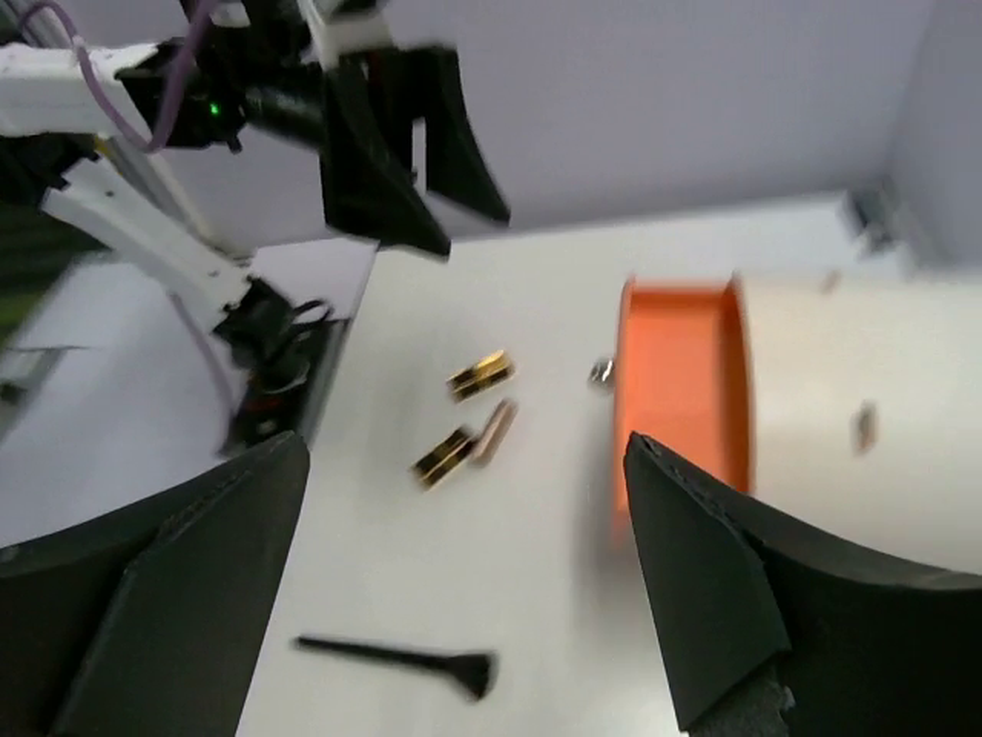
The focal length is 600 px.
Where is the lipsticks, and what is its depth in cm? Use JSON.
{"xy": [479, 373], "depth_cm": 69.6}
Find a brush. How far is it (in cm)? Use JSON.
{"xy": [473, 671], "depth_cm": 50.1}
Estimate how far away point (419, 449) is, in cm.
66.8
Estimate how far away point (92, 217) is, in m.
0.570
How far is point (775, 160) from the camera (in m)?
0.816
